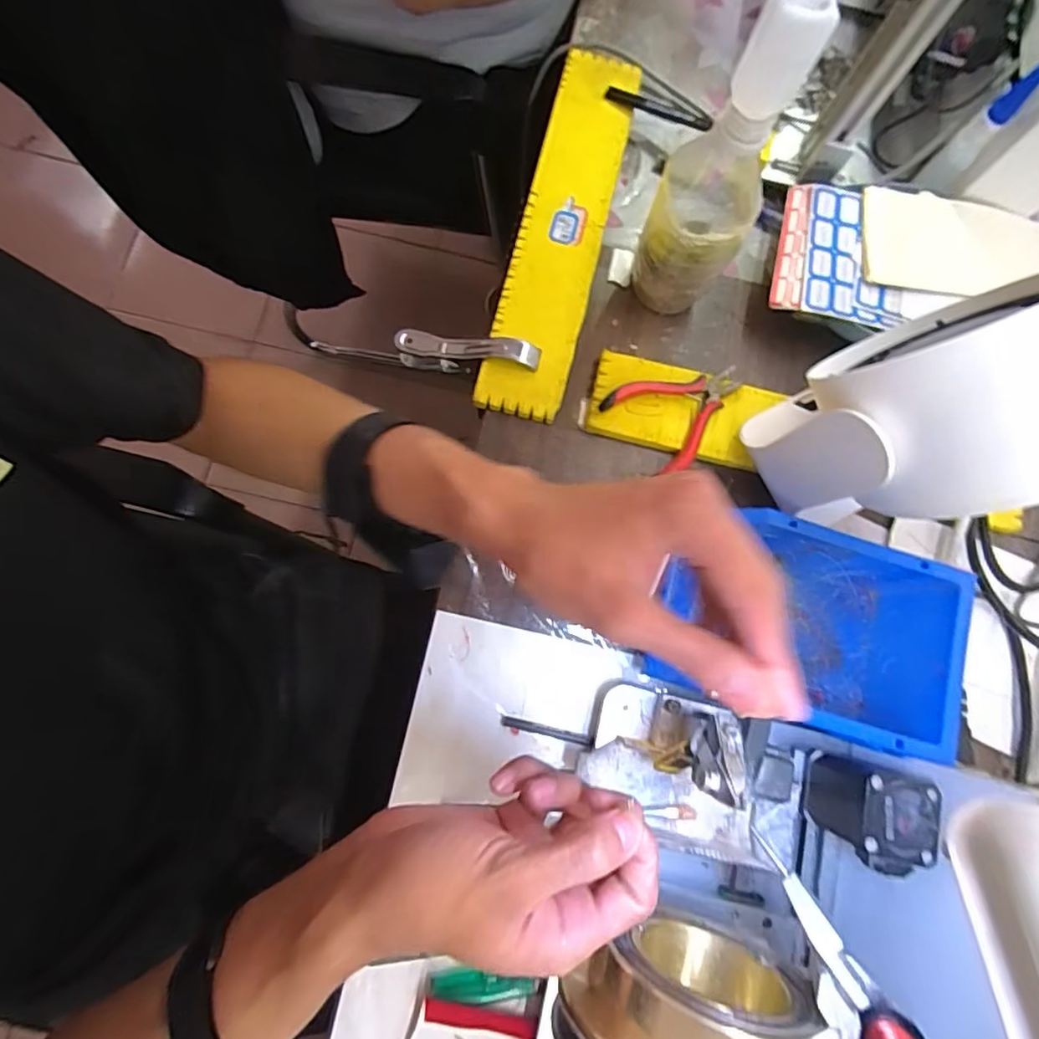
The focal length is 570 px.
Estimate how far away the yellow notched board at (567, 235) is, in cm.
47.3
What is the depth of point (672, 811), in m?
0.36
